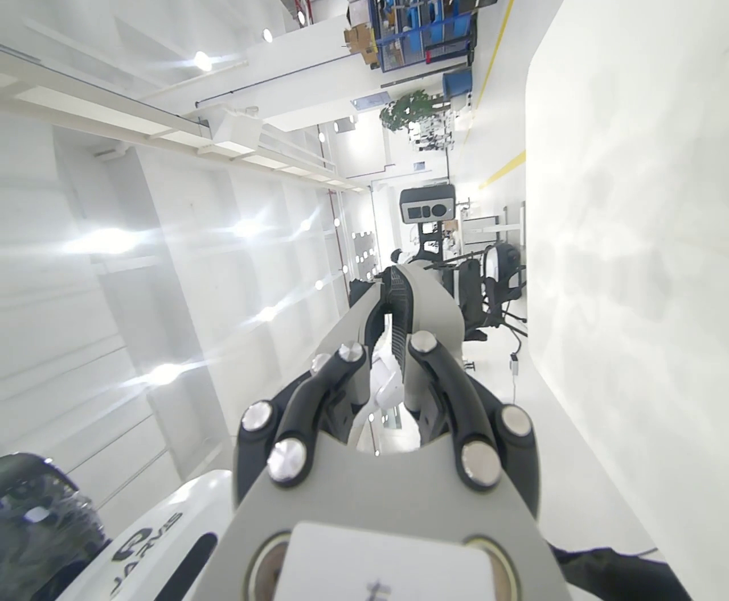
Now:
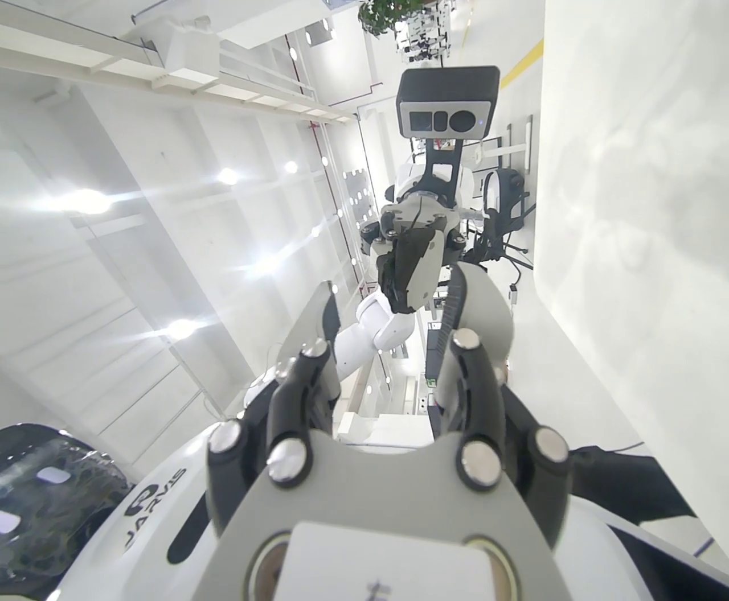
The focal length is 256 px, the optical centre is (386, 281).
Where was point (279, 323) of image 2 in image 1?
[268, 375]
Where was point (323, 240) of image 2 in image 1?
[326, 293]
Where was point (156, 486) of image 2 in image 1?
[149, 530]
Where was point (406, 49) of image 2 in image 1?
[417, 141]
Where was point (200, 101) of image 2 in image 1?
[235, 166]
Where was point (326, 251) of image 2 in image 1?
[326, 304]
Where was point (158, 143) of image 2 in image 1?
[190, 197]
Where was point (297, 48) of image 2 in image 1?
[325, 133]
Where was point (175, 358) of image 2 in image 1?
[150, 406]
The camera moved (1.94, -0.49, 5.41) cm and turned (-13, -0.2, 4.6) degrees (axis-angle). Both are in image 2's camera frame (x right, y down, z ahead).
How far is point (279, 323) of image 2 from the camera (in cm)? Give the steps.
Match in image 1: (268, 375)
Lens distortion: small
With the camera's turn undone = (268, 375) rotated by (13, 0.2, -4.6) degrees = (281, 322)
Disparity in x = 281 - 279 = 2 px, too small to triangulate
Depth by eye ≈ 528.1 cm
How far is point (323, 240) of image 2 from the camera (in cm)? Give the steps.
Match in image 1: (326, 293)
Lens distortion: small
With the camera's turn undone = (326, 293) rotated by (13, 0.2, -4.6) degrees = (325, 239)
Disparity in x = 325 - 323 = 2 px, too small to triangulate
Depth by eye ≈ 633.7 cm
